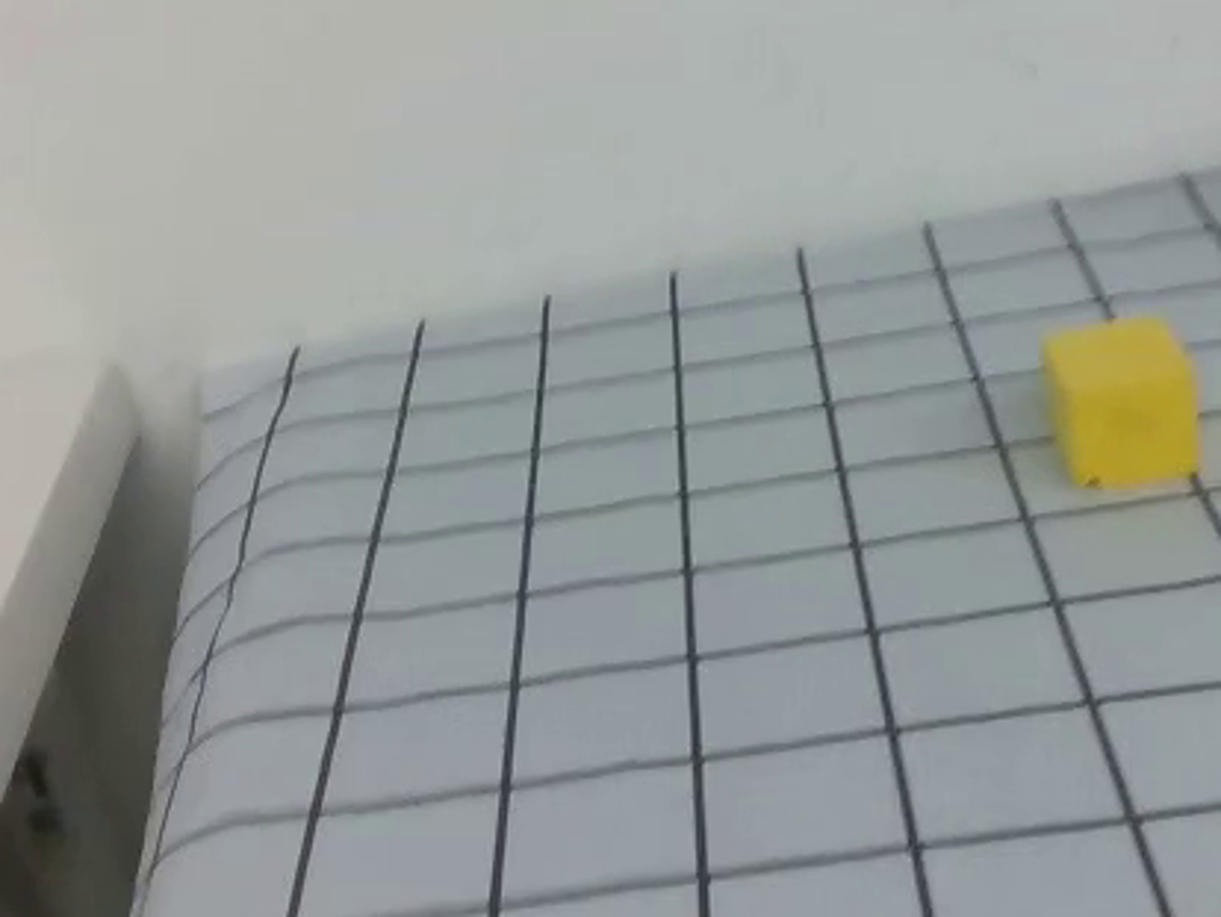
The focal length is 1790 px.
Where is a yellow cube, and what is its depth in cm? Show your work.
Location: (1122, 399)
Opposite edges: (1110, 319), (1138, 485)
Apparent size = sqrt((1138 - 1110)^2 + (485 - 319)^2) = 168 px
True size: about 4.8 cm
Depth = focal length * true size / apparent size = 1790 * 4.8 / 168 = 51.1 cm
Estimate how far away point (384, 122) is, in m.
0.649
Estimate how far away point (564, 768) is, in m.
0.445
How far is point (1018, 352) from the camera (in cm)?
59.1
